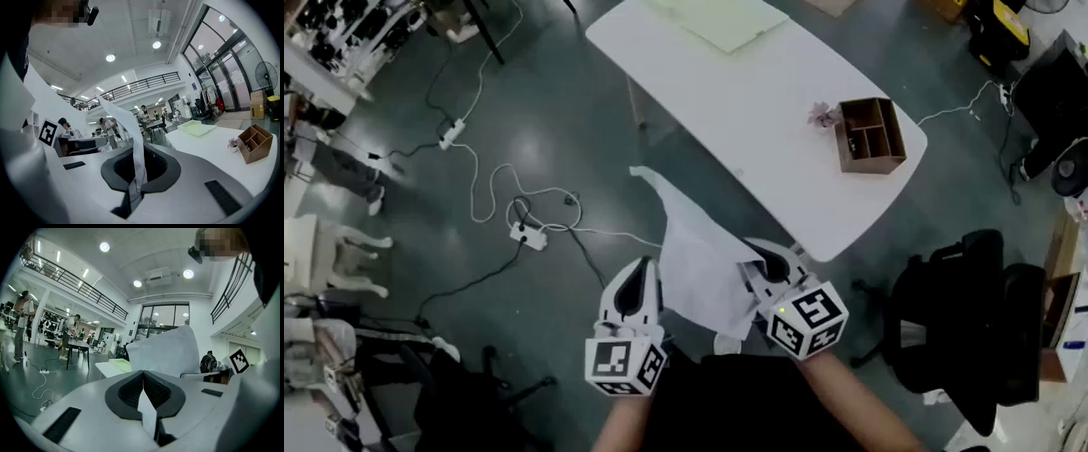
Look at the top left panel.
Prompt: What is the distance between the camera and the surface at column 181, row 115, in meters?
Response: 4.967 m

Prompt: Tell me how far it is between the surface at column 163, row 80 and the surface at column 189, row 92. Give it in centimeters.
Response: 202.5 cm

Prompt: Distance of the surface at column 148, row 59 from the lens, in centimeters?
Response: 435.5 cm

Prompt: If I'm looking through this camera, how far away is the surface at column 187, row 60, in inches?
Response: 125.2 in

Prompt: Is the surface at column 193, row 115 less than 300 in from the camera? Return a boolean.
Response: True

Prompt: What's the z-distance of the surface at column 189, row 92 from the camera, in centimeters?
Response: 398.7 cm

